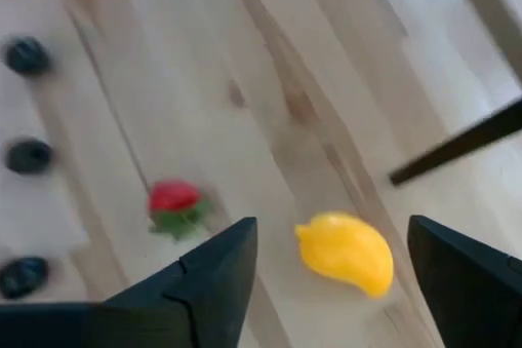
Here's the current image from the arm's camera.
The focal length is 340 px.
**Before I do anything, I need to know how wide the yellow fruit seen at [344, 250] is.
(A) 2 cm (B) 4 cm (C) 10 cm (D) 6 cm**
B

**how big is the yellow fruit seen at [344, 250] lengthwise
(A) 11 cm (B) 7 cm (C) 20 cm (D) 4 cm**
B

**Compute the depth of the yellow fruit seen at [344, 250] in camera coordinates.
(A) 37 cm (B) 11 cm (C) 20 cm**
C

